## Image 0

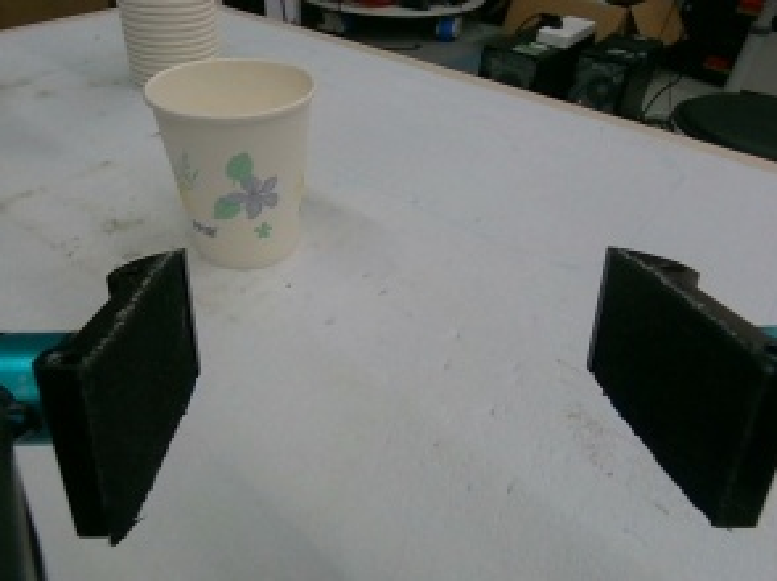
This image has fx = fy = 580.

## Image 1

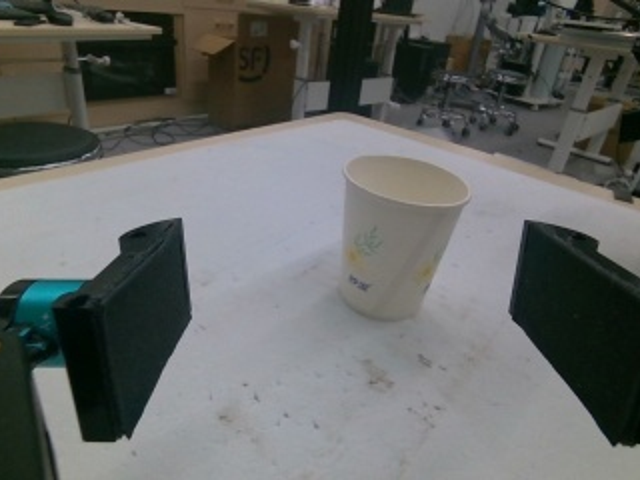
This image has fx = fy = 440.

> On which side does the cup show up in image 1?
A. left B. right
B
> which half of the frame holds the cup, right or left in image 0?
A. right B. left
B
